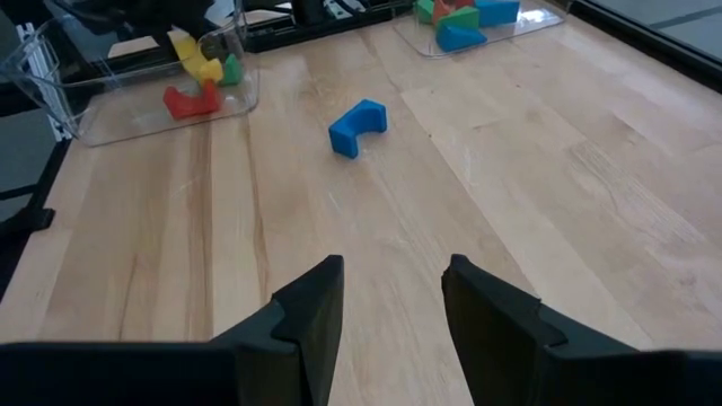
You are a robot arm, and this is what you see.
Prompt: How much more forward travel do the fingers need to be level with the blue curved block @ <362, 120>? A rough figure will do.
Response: 30 centimetres or so.

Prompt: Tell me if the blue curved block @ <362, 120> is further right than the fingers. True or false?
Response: False.

